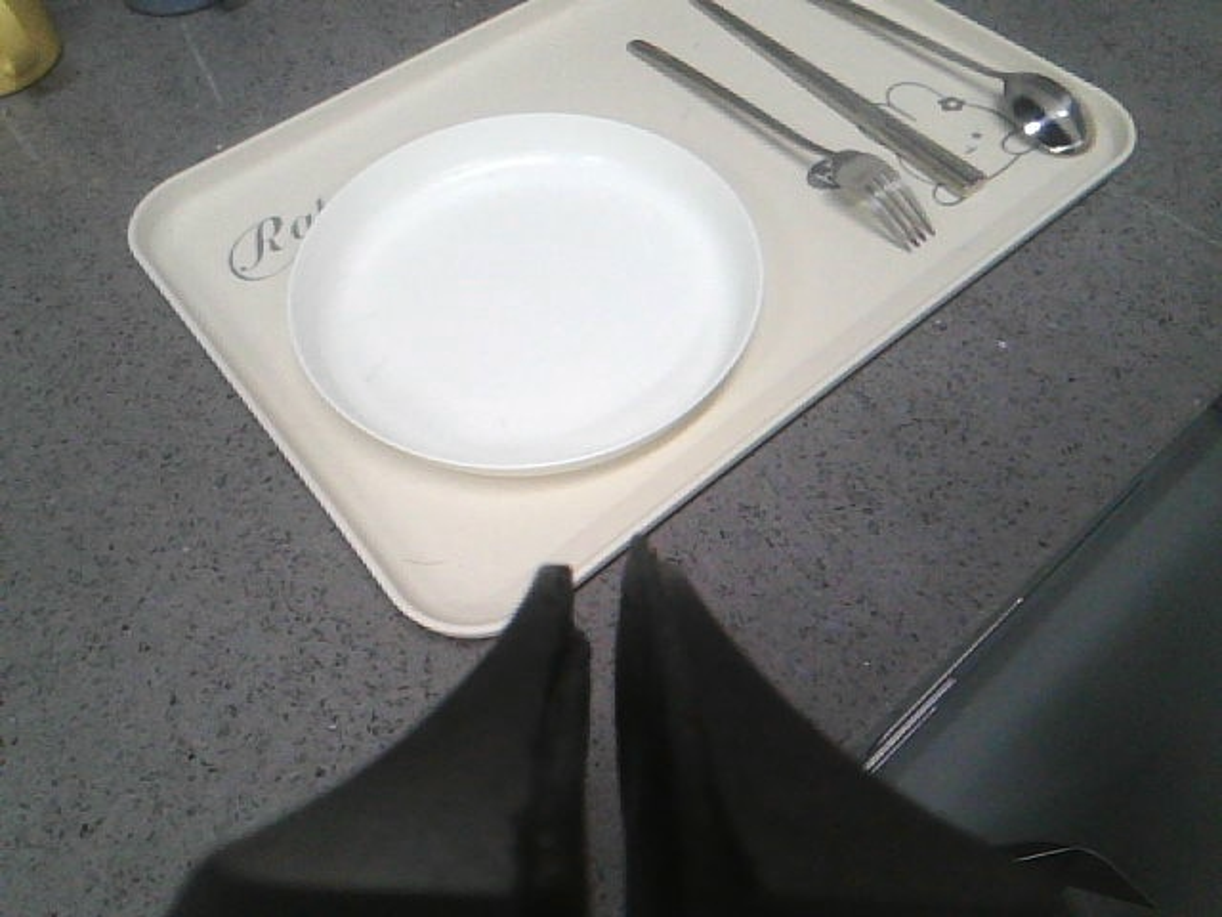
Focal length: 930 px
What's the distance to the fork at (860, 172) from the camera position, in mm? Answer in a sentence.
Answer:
The distance between the lens and the fork at (860, 172) is 404 mm.
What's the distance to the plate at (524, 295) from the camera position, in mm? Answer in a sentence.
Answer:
The distance between the lens and the plate at (524, 295) is 379 mm.
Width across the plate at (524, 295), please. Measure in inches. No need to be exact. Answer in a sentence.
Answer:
Measured across, the plate at (524, 295) comes to 7 in.
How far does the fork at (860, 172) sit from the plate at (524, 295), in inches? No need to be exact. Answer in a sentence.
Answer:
The estimated distance from the fork at (860, 172) to the plate at (524, 295) is 6 in.
